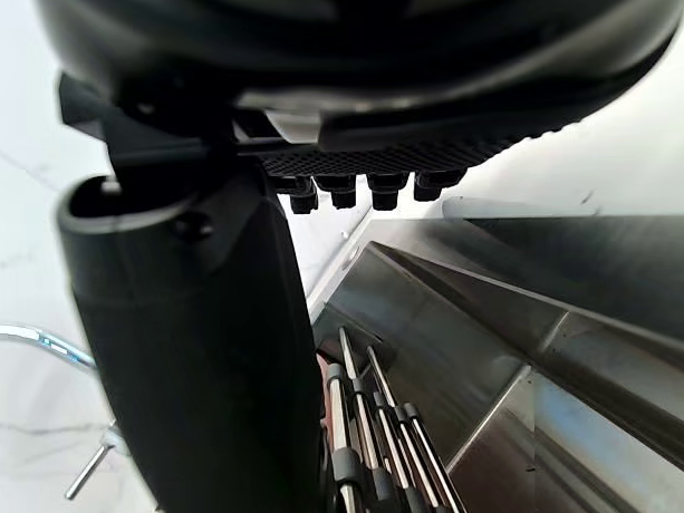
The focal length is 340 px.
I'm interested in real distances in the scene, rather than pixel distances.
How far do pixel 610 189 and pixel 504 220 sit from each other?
37 millimetres

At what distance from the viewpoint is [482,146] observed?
2.63 inches

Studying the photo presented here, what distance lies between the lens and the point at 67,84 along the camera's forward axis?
0.054 metres

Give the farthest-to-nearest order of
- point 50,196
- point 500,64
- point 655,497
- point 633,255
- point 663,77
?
point 50,196 > point 655,497 > point 663,77 > point 633,255 > point 500,64

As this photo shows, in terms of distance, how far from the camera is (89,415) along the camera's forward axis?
0.468 meters

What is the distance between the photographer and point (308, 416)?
68 millimetres

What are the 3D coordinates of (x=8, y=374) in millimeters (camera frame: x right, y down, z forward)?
(-448, 158, 455)

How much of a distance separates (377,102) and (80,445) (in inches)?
24.70

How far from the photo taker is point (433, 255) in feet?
0.484

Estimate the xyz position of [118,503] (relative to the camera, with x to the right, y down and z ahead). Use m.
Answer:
(-0.320, 0.355, 0.481)

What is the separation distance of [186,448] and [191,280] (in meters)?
0.027

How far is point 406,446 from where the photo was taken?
0.428ft

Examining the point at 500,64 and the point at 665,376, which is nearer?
the point at 500,64

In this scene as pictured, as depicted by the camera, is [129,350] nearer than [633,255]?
Yes

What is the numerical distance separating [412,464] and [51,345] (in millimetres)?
530

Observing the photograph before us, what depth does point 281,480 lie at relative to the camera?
63 millimetres

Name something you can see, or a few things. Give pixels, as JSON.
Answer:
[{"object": "steel basin wall", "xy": [524, 327]}]

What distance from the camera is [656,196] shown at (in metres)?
0.076
